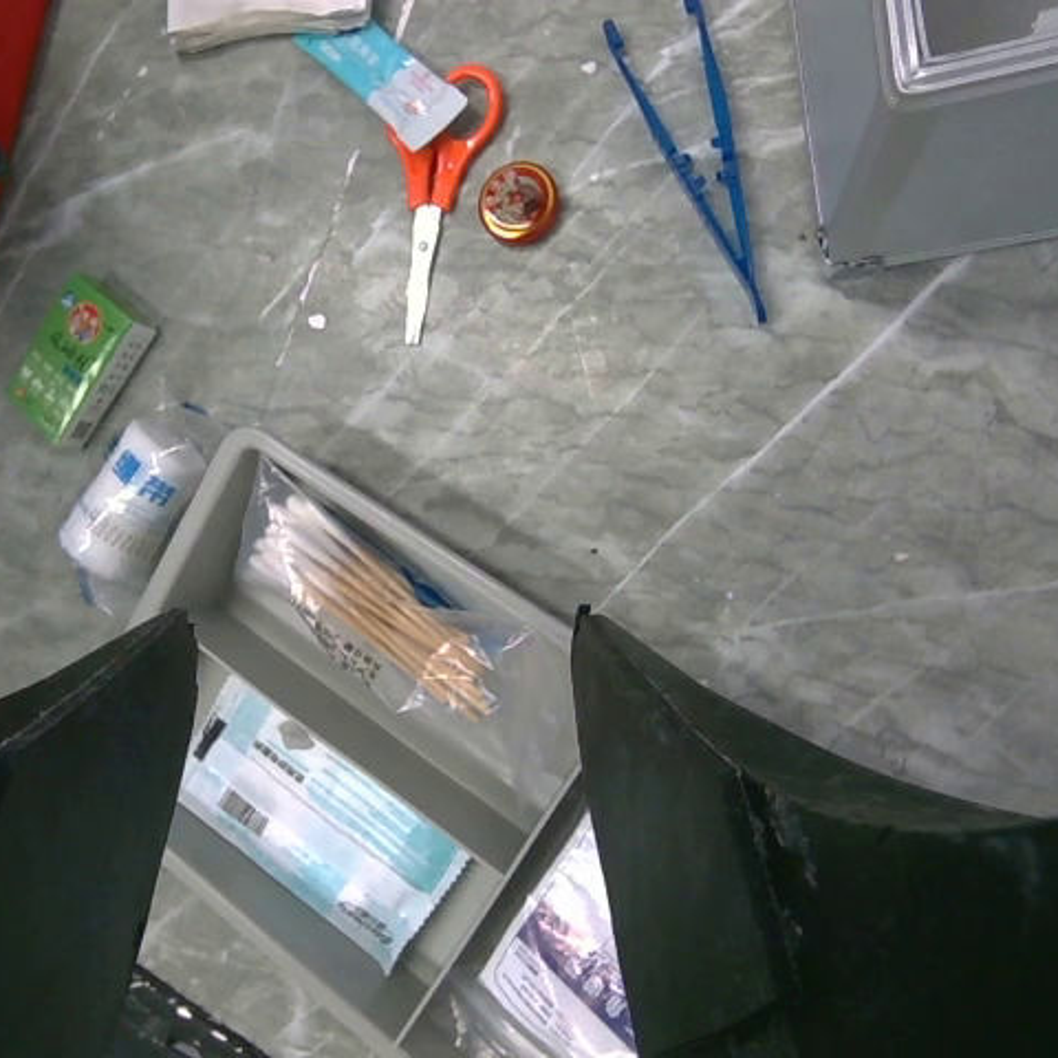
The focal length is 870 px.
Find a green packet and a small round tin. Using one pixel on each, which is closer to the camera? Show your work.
Green packet: pixel (91, 342), depth: about 32.1 cm
Small round tin: pixel (521, 192), depth: about 27.7 cm
Compare the depths: 27.7 < 32.1
Closer to the camera: small round tin
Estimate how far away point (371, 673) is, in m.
0.268
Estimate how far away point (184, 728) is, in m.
0.140
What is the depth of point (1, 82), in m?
0.347
